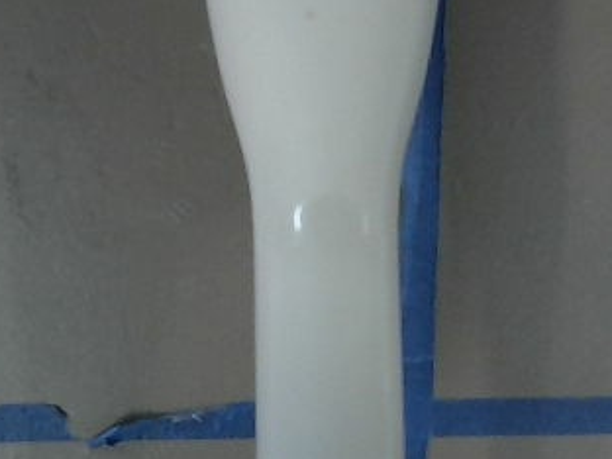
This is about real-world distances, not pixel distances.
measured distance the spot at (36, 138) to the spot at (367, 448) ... 10.7cm.
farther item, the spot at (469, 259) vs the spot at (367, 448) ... The spot at (469, 259).
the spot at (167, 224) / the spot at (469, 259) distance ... 7.0cm.
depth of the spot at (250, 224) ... 20.9cm.
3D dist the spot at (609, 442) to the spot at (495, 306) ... 4.6cm.
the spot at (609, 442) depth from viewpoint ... 22.5cm.
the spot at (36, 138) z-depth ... 20.2cm.
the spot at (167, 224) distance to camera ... 20.8cm.
